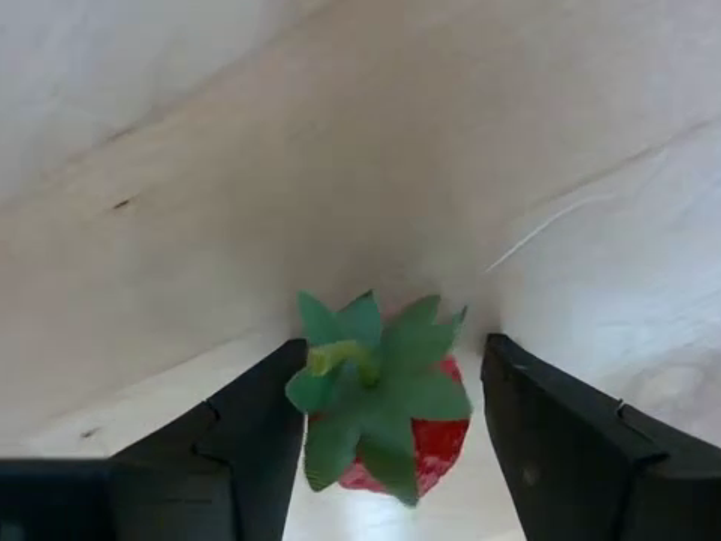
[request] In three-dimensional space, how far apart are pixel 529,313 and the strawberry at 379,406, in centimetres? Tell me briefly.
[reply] Somewhere around 4.9 centimeters.
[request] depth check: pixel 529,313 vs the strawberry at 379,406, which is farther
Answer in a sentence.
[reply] It's pixel 529,313.
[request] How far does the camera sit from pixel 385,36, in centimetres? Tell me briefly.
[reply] Around 9.0 centimeters.
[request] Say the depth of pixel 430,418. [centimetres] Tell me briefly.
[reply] Close to 9.7 centimeters.
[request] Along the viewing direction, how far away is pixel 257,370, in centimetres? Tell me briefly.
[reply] Roughly 8.5 centimeters.
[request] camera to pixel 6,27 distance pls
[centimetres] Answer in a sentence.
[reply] Its depth is about 8.7 centimeters.
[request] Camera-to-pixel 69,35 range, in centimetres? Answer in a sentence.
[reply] It's roughly 8.8 centimeters from the lens.
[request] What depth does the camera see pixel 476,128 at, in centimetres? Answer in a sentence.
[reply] It's roughly 9.9 centimeters from the lens.
